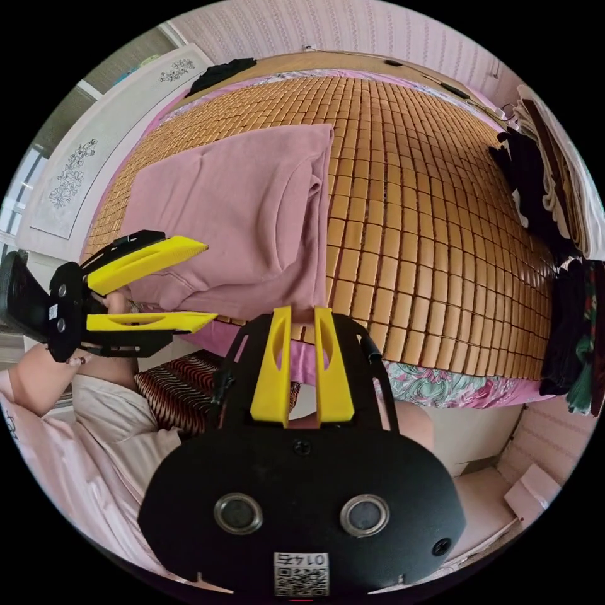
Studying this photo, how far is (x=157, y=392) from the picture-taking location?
32.2 centimetres

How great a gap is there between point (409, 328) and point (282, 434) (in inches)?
8.91

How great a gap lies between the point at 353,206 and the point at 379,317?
17.2 centimetres

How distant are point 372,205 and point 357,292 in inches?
5.65

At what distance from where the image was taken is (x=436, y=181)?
0.22m

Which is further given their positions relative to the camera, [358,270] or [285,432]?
[358,270]

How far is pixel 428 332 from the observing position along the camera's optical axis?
8.27 inches

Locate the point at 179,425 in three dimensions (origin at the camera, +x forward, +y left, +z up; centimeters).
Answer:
(28.0, 27.1, -25.3)

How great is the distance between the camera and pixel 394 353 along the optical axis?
216mm

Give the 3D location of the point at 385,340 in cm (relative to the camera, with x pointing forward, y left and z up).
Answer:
(22.0, -10.9, -4.2)

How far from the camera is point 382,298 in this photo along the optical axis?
0.22 metres

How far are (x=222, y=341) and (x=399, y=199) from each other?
1.187 feet

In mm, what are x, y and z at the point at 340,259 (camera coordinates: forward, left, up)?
(238, -52, 69)

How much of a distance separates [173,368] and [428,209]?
706 mm

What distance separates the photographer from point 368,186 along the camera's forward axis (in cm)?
24.1

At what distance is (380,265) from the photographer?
22.9 centimetres

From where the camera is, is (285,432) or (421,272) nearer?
(285,432)

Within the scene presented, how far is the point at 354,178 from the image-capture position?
0.25 meters

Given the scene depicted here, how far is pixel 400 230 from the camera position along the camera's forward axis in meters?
0.23

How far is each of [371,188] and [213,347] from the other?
1.201 feet
